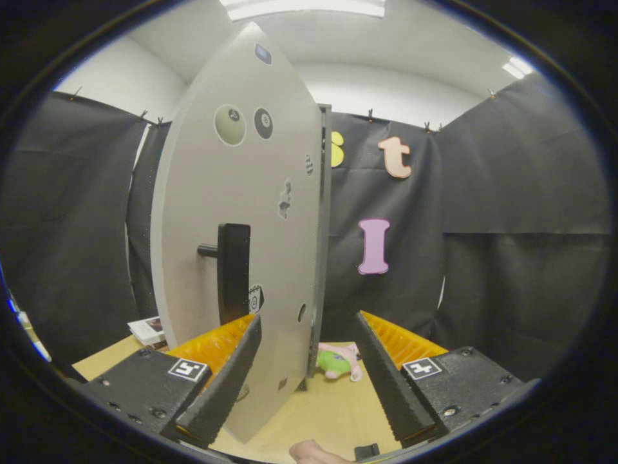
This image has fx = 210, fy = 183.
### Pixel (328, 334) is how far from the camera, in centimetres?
95.3

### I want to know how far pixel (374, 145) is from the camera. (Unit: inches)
37.5

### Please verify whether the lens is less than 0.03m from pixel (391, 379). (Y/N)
N.

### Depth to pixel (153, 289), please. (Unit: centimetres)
83.6

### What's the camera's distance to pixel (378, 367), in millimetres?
93

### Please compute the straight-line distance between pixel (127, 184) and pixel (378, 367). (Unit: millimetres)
1300

